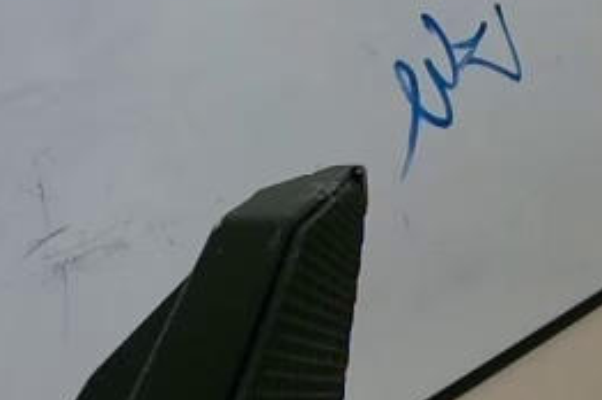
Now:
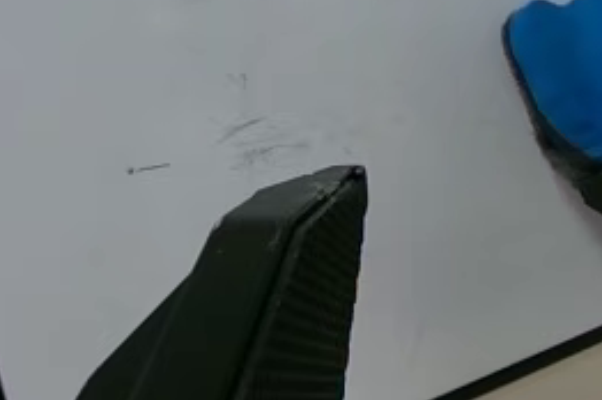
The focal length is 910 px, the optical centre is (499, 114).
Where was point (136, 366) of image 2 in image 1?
on the gripper
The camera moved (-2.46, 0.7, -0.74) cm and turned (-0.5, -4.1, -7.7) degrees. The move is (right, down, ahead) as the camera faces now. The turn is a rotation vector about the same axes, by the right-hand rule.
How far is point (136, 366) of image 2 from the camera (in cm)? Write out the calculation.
Same point in image 1: it moves with the camera, so can't triangulate
Estimated depth ≈ 6.7 cm
